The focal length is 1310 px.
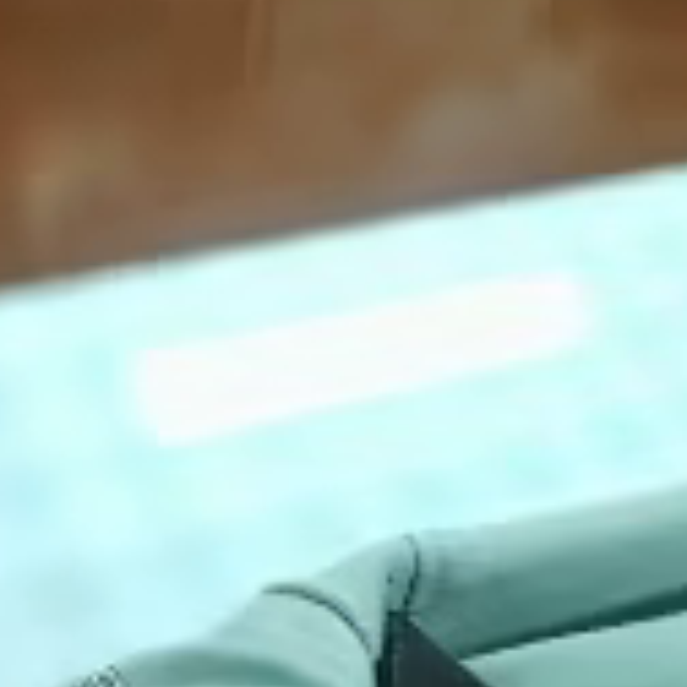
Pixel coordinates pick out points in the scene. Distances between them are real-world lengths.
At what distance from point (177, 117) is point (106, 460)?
0.234 m

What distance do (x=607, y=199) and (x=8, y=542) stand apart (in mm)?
524

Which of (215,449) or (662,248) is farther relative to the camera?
(662,248)

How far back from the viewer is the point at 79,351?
31.32 inches

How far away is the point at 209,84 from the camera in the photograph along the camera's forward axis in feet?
2.763

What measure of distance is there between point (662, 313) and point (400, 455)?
24.6cm

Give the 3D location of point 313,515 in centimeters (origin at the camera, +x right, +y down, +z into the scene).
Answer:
(-1.7, 9.9, 74.8)

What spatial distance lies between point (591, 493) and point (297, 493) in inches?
7.29

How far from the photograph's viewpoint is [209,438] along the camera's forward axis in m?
0.769

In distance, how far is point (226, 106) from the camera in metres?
0.856

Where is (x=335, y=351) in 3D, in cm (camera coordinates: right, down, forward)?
(-0.5, 0.5, 83.5)

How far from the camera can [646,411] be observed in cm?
85.6

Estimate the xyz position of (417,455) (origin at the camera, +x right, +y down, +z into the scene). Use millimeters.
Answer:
(45, 68, 793)

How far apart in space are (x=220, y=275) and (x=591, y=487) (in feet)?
0.902

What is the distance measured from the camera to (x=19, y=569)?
686mm

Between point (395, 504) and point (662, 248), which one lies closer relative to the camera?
point (395, 504)

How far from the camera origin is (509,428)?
0.823 meters

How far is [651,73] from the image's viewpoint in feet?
3.251

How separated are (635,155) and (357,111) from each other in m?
0.251

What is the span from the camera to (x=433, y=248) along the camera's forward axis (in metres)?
0.918
